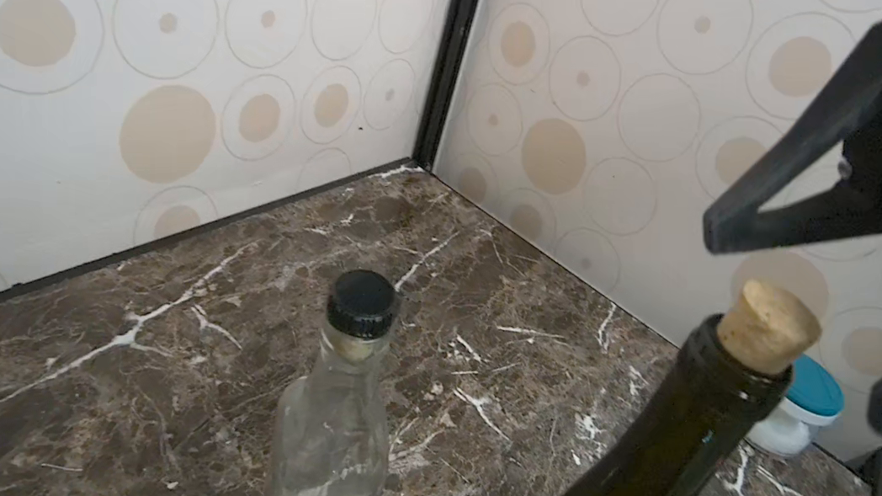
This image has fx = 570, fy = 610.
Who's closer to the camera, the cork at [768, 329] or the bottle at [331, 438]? Closer: the cork
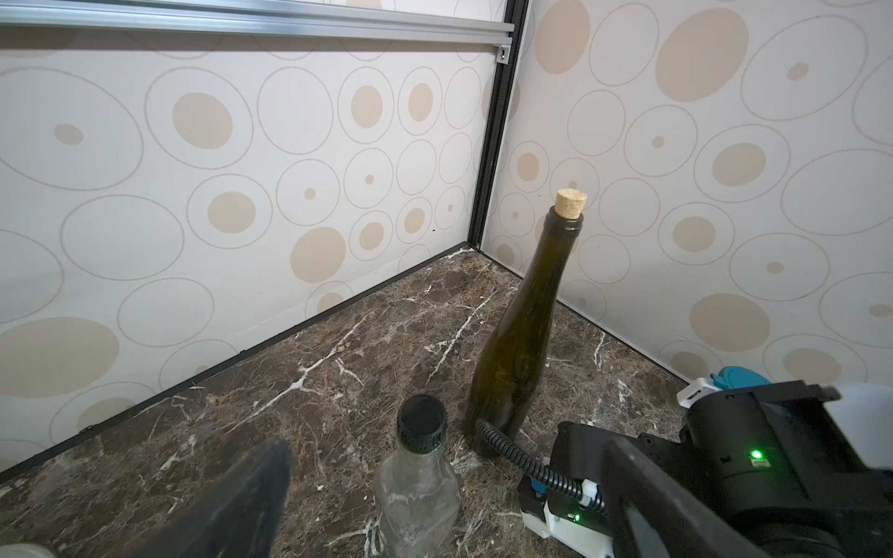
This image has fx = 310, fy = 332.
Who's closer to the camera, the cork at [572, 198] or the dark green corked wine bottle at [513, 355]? Closer: the cork
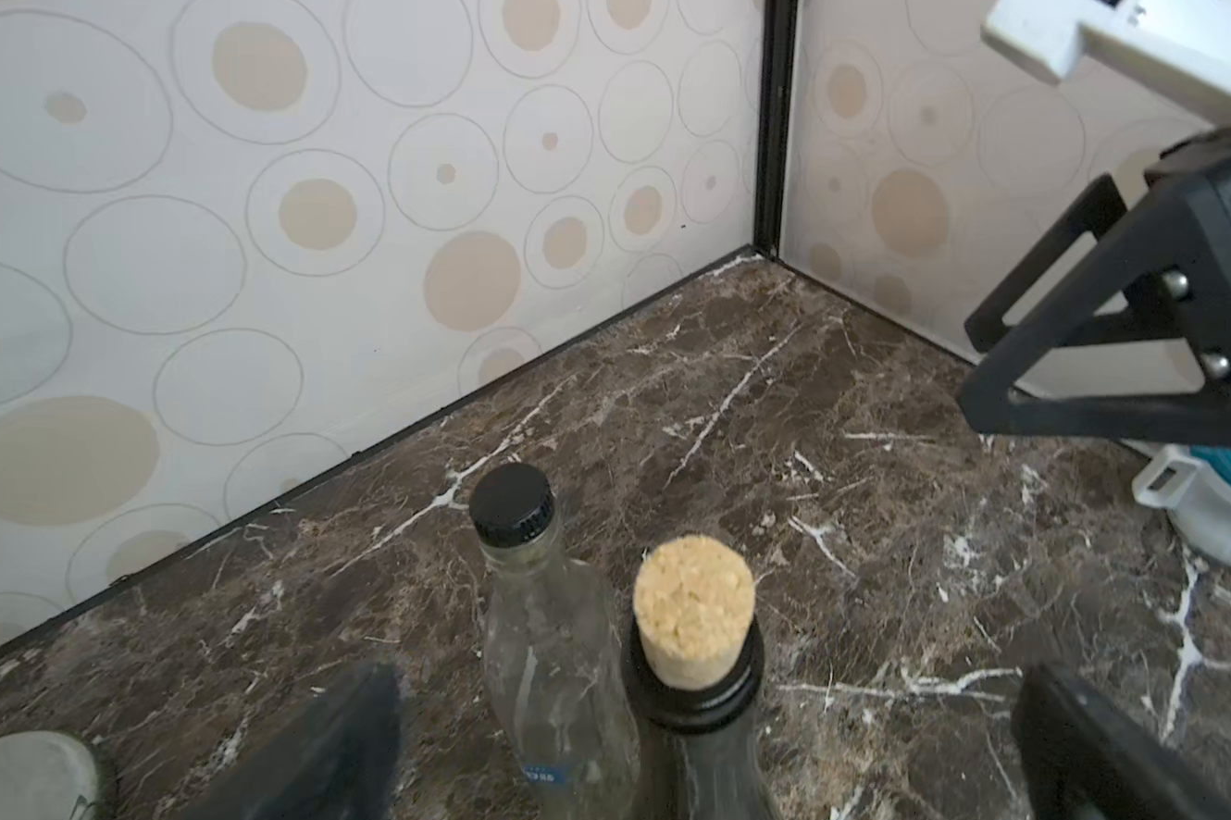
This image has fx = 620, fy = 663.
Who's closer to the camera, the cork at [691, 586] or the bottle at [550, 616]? Closer: the cork
